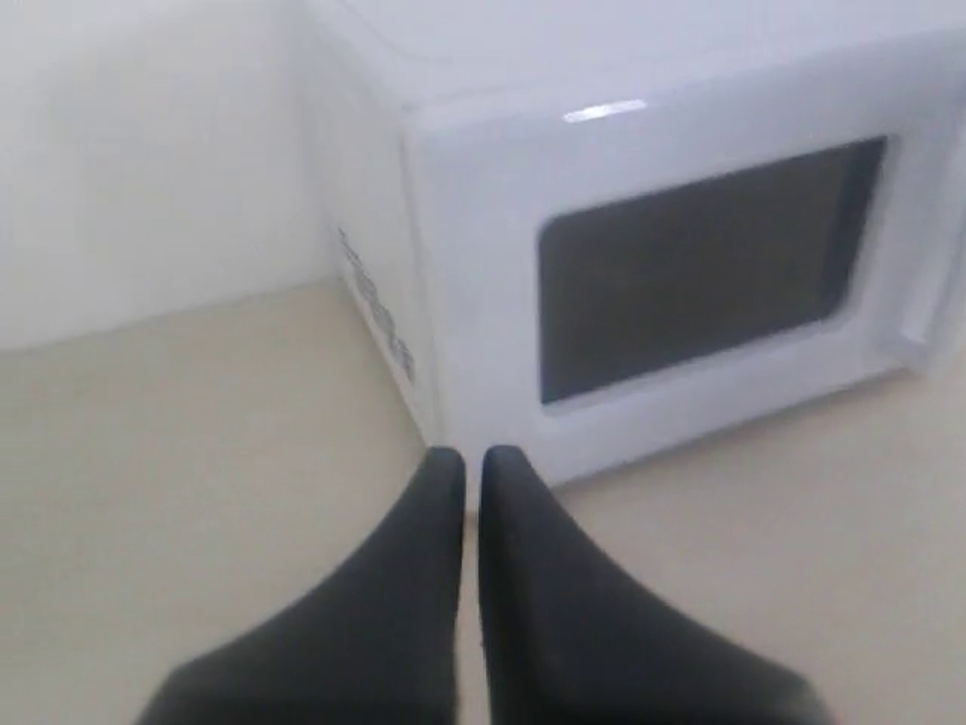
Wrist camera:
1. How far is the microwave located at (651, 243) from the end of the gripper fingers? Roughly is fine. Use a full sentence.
From the end effector fingertips to the microwave it is 28 centimetres.
